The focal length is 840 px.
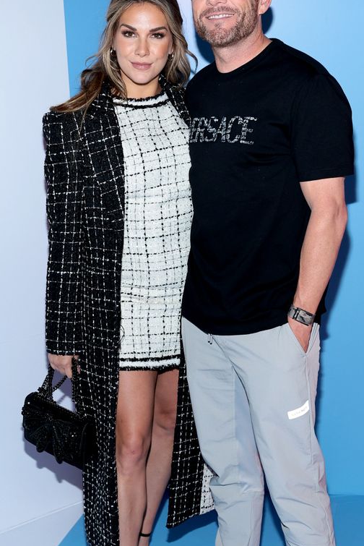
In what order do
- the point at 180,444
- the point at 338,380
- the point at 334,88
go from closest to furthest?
the point at 334,88 → the point at 180,444 → the point at 338,380

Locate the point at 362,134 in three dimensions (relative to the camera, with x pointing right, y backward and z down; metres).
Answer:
(0.63, -2.96, -0.48)

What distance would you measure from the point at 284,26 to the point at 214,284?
1176 millimetres

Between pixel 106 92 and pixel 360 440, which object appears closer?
pixel 106 92

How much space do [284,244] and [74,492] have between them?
5.21 ft

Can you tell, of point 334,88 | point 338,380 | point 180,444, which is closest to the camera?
point 334,88

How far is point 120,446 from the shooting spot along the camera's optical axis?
2.37m

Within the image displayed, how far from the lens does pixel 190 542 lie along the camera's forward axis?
2.96 meters

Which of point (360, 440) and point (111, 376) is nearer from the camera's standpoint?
point (111, 376)

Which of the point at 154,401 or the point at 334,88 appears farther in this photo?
the point at 154,401

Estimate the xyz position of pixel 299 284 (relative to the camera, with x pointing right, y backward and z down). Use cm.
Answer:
(29, -211, 3)

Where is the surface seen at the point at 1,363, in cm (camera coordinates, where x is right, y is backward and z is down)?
(-63, -297, 32)

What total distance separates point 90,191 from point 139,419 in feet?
2.13

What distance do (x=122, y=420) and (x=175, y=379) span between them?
0.21 m

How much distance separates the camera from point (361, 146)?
296 cm

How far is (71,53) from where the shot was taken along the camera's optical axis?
304 centimetres

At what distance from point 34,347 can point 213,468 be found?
946 mm

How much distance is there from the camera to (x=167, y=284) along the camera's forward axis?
7.70 ft

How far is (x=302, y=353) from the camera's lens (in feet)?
7.04

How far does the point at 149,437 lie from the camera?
2.42m

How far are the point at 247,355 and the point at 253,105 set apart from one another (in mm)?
633

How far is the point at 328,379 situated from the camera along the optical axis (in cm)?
318

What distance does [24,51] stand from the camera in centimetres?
289
